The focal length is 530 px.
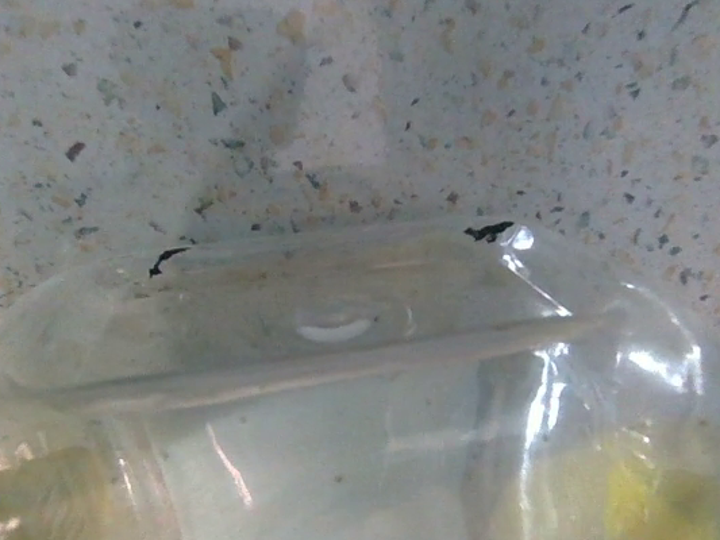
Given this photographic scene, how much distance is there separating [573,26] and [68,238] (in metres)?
0.10

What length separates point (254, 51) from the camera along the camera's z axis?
8.4 centimetres

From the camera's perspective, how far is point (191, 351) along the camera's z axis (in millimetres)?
94

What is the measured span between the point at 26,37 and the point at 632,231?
0.379ft

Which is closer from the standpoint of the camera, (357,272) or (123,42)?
(123,42)

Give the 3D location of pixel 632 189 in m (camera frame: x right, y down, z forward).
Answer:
(0.057, -0.017, 0.109)

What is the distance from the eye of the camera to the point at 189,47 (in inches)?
3.20

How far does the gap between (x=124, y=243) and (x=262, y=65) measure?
0.122 feet

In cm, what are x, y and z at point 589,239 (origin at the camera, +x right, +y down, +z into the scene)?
(4.8, -0.6, 11.1)

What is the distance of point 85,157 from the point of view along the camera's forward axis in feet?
0.27

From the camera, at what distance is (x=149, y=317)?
0.09 metres

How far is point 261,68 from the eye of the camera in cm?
8.5

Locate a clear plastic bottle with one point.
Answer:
(331, 412)

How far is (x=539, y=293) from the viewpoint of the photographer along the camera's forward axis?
4.43 inches

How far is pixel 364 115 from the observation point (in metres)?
0.09

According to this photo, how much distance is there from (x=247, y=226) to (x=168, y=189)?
0.047ft
